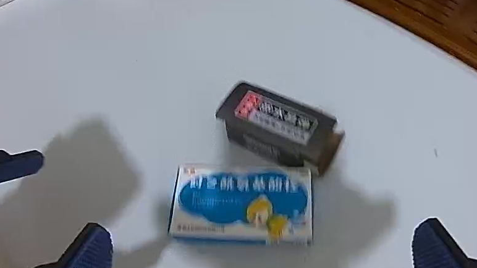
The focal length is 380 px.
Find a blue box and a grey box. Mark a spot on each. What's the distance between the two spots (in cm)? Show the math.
Blue box: pixel (244, 206), depth ≈ 28.5 cm
Grey box: pixel (278, 125), depth ≈ 32.2 cm
Difference in the image plane ≈ 6.7 cm
Depth difference = 32.2 - 28.5 = 3.7 cm
Distance = √(difference in the image plane² + depth difference²) = √(6.7² + 3.7²) = 7.7 cm
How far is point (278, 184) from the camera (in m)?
0.295
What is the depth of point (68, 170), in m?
0.327
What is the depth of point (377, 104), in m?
0.366
